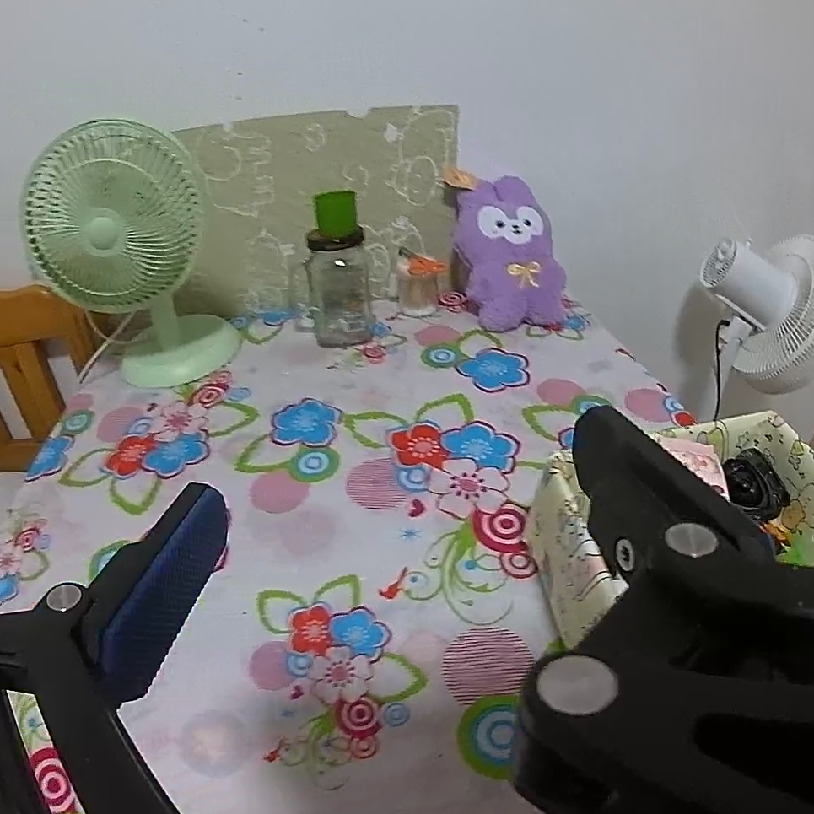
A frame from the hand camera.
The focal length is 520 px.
To reach the purple plush rabbit at pixel (501, 239), does the green desk fan at pixel (112, 201) need to go left or right, judging by the image?
right

is a 10 inches opening between the fingers too small for the purple plush rabbit at pixel (501, 239)? (yes/no)
no

Along the camera's depth axis, is the green desk fan at pixel (112, 201) closer or farther than the purple plush rabbit at pixel (501, 239)?
closer

